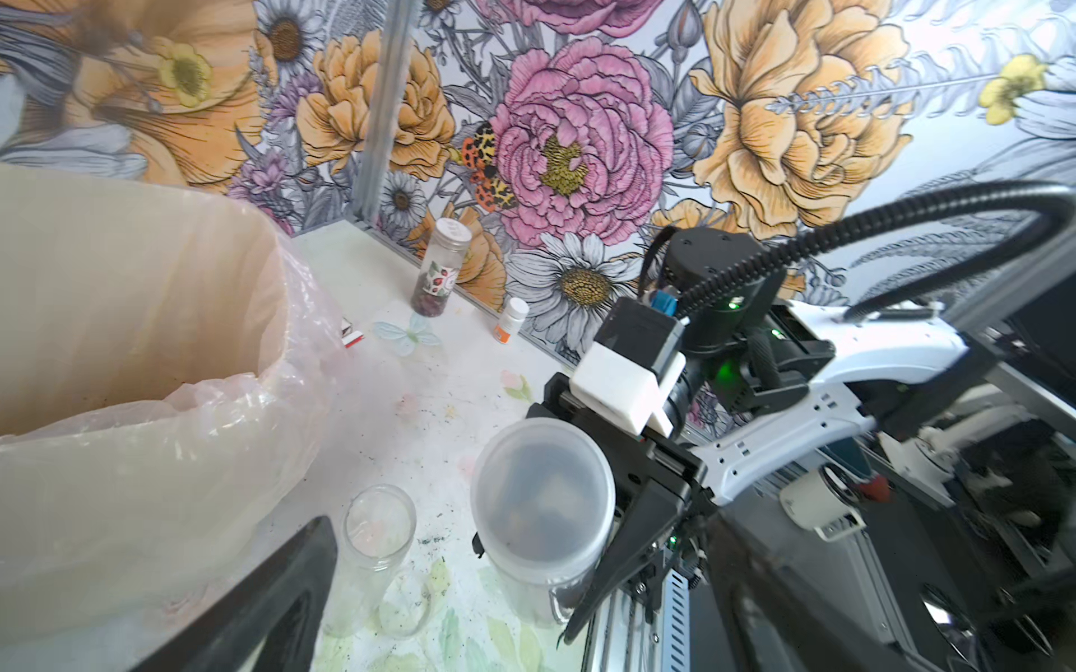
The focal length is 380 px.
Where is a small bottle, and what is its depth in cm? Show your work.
Location: (450, 239)
Edges: (425, 316), (456, 220)
Apparent size = sqrt((456 - 425)^2 + (316 - 220)^2) = 101 px
Real size: about 17.6 cm
Distance from the camera = focal length * real size / apparent size = 380 * 17.6 / 101 = 66.2 cm
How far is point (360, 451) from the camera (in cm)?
48.6
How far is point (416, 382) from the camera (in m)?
0.598
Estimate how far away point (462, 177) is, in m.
0.781
